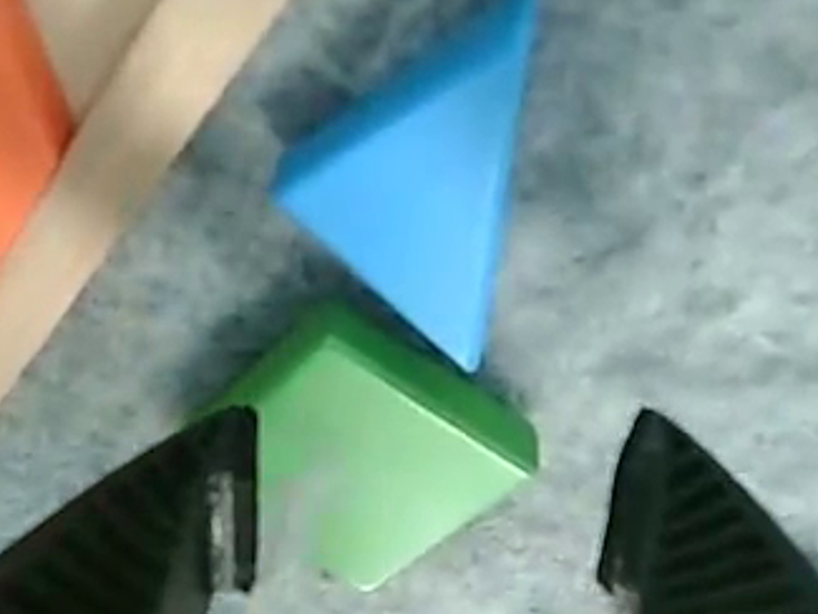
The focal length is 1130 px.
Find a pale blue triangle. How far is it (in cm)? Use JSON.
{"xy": [401, 182], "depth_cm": 11.7}
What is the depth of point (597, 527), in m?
0.163
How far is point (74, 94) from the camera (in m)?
0.120
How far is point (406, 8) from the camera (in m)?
0.114
